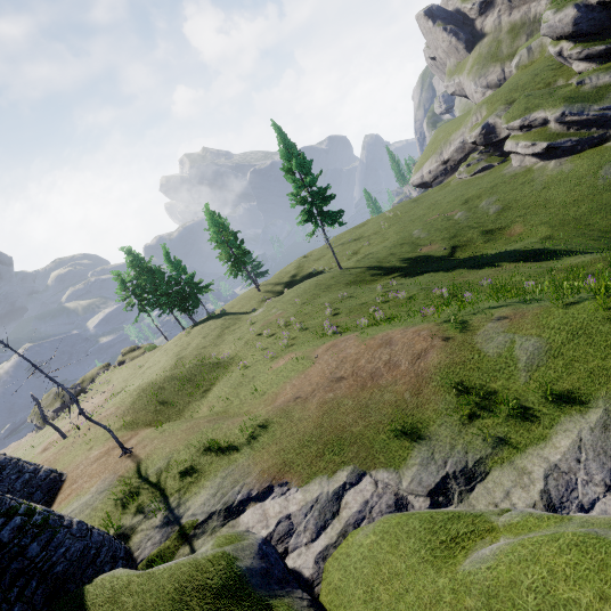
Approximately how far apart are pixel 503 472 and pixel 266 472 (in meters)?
7.23

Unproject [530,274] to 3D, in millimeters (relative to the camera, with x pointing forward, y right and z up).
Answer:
(21582, 13734, 1908)

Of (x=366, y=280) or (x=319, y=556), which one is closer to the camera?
(x=319, y=556)

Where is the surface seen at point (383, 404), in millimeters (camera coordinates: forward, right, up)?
(12850, 2807, -3507)

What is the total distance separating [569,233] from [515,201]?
353 inches

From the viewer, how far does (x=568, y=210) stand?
29782 millimetres

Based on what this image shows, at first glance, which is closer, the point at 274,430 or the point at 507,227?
the point at 274,430

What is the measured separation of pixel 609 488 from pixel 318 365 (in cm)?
1145

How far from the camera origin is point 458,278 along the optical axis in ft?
84.3

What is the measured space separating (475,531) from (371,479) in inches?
160

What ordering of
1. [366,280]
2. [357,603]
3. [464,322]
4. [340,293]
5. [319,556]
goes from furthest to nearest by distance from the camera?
[366,280] > [340,293] > [464,322] > [319,556] > [357,603]

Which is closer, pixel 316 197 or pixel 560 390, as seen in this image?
pixel 560 390

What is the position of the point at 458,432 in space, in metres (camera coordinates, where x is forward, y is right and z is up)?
(10.65, 4.59, -3.79)

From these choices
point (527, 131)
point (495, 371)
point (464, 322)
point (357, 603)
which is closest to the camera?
point (357, 603)

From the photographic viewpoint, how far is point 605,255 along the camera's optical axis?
67.8 ft

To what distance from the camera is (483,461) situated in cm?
963

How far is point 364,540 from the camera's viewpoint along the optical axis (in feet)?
28.0

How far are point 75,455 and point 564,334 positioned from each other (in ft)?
79.1

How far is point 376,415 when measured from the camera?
495 inches

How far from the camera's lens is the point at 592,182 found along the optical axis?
30.4 metres

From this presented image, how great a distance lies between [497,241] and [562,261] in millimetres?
9448

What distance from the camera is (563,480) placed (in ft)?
27.3

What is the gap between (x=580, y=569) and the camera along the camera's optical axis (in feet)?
15.7
